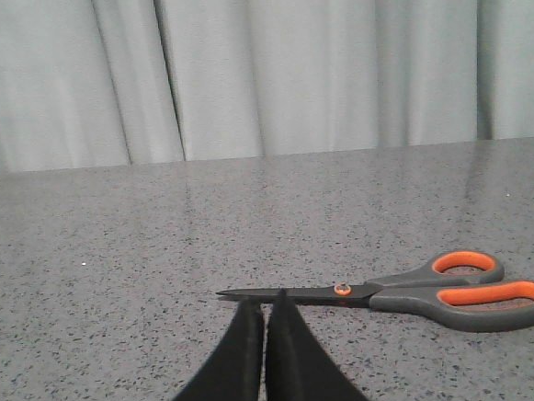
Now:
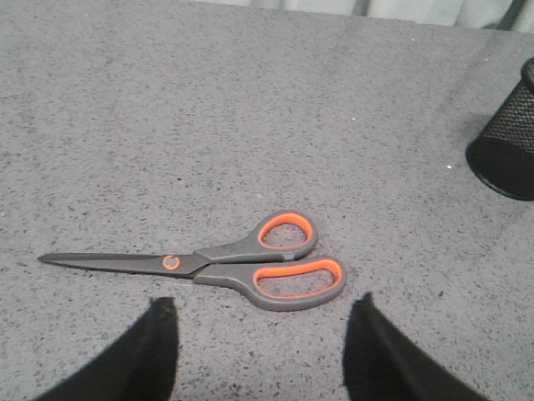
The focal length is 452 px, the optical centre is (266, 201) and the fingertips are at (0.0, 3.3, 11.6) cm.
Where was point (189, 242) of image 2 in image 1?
[357, 282]
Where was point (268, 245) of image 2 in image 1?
[446, 274]
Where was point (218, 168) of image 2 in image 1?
[374, 234]
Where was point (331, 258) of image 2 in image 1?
[529, 282]
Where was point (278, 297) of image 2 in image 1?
[475, 310]
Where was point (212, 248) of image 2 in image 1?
[384, 278]
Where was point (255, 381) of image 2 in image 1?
[469, 391]
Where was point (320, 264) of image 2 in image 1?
[516, 287]
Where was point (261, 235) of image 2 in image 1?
[435, 267]
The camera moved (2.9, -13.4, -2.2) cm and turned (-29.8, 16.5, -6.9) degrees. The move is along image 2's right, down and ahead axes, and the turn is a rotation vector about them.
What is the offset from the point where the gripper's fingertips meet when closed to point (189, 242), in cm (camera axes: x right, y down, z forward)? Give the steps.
Same point in image 1: (357, 282)
Lens distortion: small
Without the rotation = (357, 282) rotated by (29.8, -16.5, 6.9) degrees = (228, 42)
Parallax in y = 42 − 242 = -200 px
Pixels from centre = 42 − 201 = -159 px
Depth = (focal length × move down − pixels from centre × move ahead) ÷ parallax = (452 × (-13.4) − (-159) × (-2.2)) ÷ (-200) = (-6056.8 − 349.8) ÷ (-200) = -6406.6 ÷ (-200) = 32.0 cm
Right of the camera = (x − centre x) × depth ÷ focal length = (189 − 266) × 32.0 ÷ 452 = -5.5 cm
Down from the camera = (y − centre y) × depth ÷ focal length = (242 − 201) × 32.0 ÷ 452 = 2.9 cm
From the fingertips = (right, down, depth) − fingertips = (-5.5, 2.9, 32.0) − (0.0, 3.3, 11.6) = (-5.5, -0.4, 20.4) cm
Would the fingertips close on that exact spot? no
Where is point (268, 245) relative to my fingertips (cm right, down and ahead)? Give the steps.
Same point in image 1: (446, 274)
Lens distortion: small
Without the rotation = (446, 274) rotated by (29.8, -16.5, 6.9) degrees = (314, 46)
Parallax in y = 46 − 245 = -199 px
Pixels from centre = 46 − 201 = -155 px
Depth = (focal length × move down − pixels from centre × move ahead) ÷ parallax = (452 × (-13.4) − (-155) × (-2.2)) ÷ (-199) = (-6056.8 − 341) ÷ (-199) = -6397.8 ÷ (-199) = 32.1 cm
Right of the camera = (x − centre x) × depth ÷ focal length = (268 − 266) × 32.1 ÷ 452 = 0.1 cm
Down from the camera = (y − centre y) × depth ÷ focal length = (245 − 201) × 32.1 ÷ 452 = 3.1 cm
From the fingertips = (right, down, depth) − fingertips = (0.1, 3.1, 32.1) − (0.0, 3.3, 11.6) = (0.1, -0.2, 20.5) cm
Would the fingertips close on that exact spot? no
